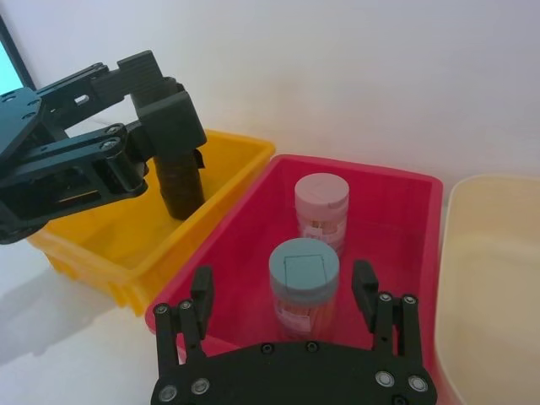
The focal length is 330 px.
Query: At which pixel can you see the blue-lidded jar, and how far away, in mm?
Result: (305, 264), 231mm
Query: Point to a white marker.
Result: can't see any white marker
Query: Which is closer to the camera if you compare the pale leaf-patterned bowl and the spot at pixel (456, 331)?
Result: not found
